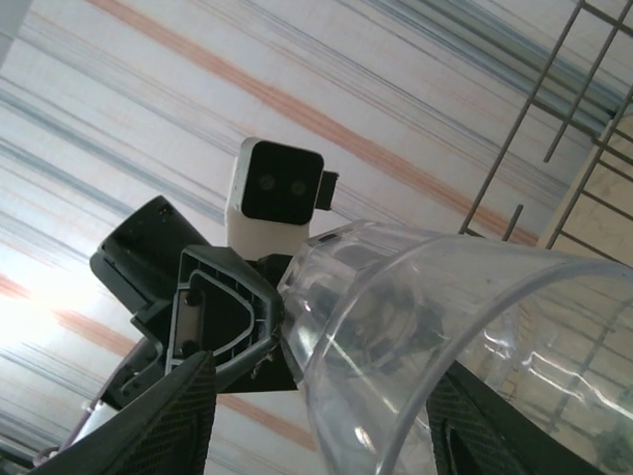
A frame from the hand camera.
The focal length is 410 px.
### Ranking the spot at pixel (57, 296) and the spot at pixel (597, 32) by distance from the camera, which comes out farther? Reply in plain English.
Probably the spot at pixel (57, 296).

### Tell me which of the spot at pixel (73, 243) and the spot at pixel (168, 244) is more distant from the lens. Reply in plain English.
Probably the spot at pixel (73, 243).

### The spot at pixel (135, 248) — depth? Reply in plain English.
It's 289 millimeters away.

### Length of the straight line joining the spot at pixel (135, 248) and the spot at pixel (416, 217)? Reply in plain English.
About 537 millimeters.

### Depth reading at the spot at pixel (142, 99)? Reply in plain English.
Close to 702 millimeters.

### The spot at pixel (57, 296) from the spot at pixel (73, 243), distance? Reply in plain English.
About 101 millimeters, straight-line.

